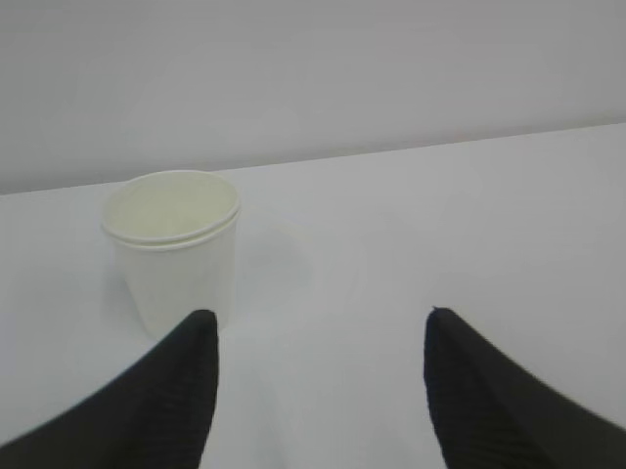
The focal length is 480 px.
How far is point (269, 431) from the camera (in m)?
0.243
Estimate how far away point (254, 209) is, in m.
0.417
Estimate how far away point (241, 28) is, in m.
0.426
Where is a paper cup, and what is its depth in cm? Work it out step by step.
Location: (174, 249)
Opposite edges: (120, 267), (235, 231)
Size in the image = sqrt((235 - 120)^2 + (267 - 231)^2) = 121 px
True size ≈ 6.4 cm
Distance = focal length * true size / size in the image = 480 * 6.4 / 121 = 25.4 cm
